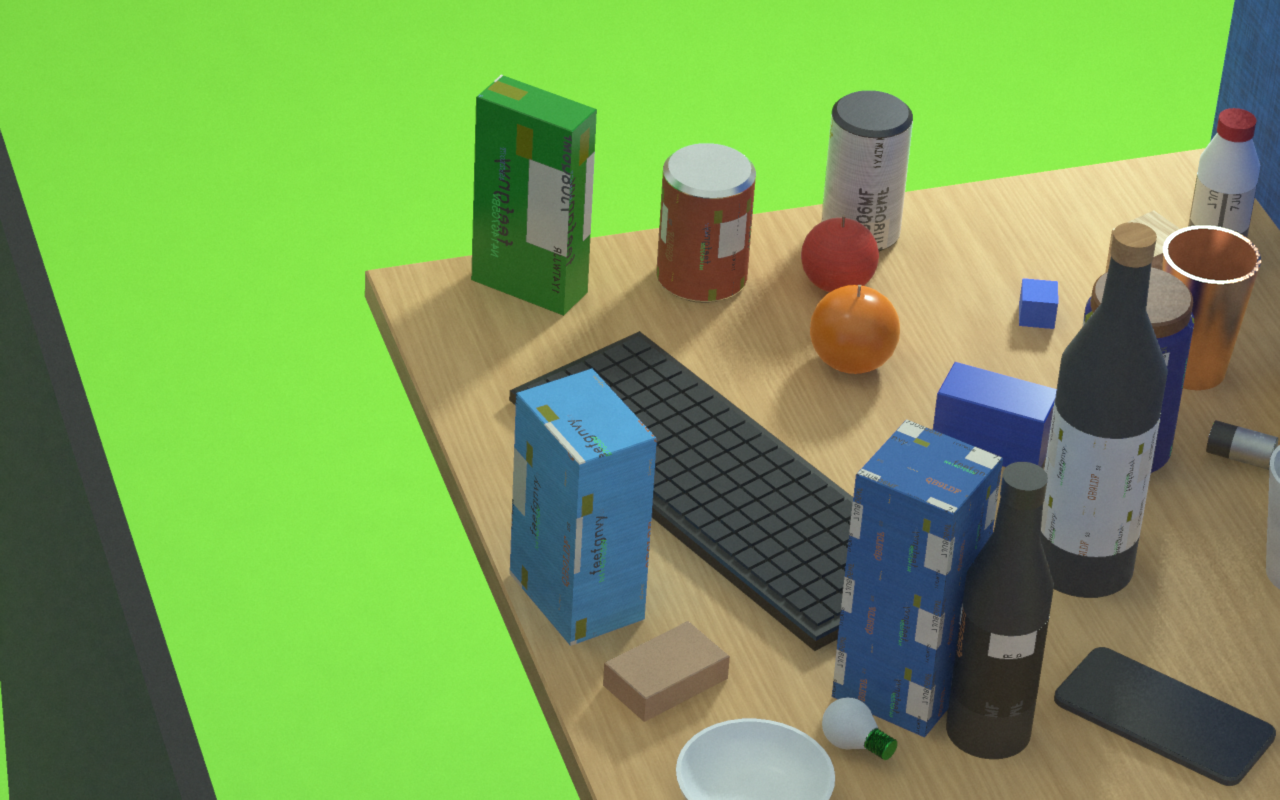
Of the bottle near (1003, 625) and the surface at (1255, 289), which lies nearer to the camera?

bottle near (1003, 625)

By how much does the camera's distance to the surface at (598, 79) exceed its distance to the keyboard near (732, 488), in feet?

6.5

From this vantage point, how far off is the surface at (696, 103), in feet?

15.6

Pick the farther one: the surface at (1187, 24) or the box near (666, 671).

surface at (1187, 24)

